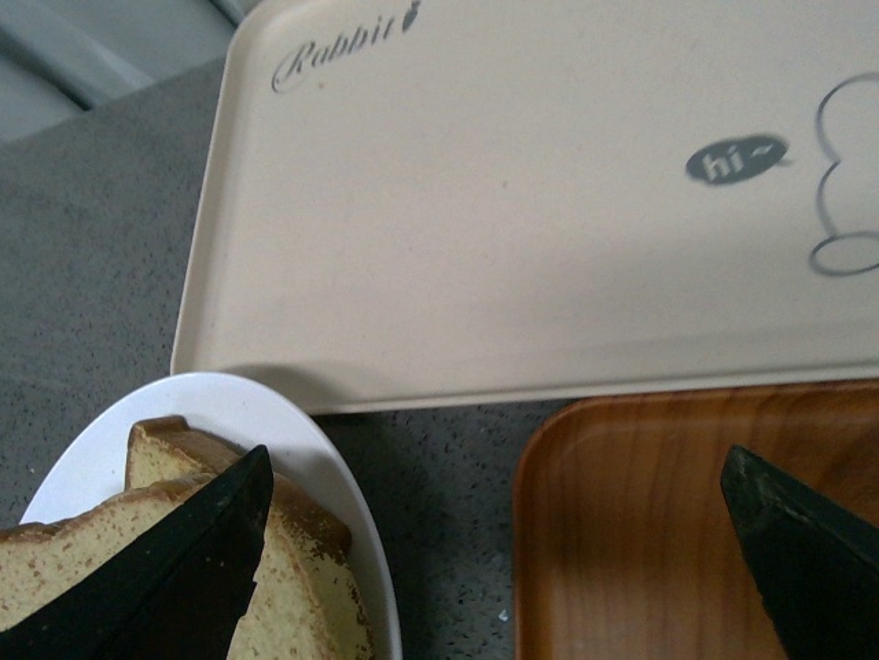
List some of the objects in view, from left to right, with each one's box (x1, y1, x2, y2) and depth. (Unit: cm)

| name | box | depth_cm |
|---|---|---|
| bread slice | [0, 474, 213, 630] | 18.6 |
| white plate | [22, 373, 401, 660] | 22.0 |
| bread slice | [125, 417, 375, 660] | 14.7 |
| brown wooden tray | [514, 381, 879, 660] | 17.3 |

